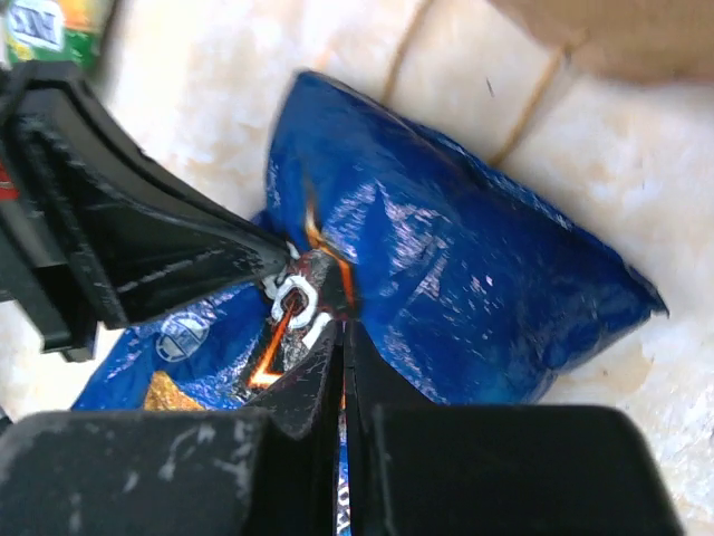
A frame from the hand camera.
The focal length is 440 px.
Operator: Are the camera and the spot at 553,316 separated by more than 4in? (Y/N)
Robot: Y
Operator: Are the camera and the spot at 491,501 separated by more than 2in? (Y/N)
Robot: N
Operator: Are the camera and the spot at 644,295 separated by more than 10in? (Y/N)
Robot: N
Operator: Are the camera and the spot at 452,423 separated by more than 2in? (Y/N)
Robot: N
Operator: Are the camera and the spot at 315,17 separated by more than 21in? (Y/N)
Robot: N
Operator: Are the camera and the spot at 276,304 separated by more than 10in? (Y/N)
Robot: N
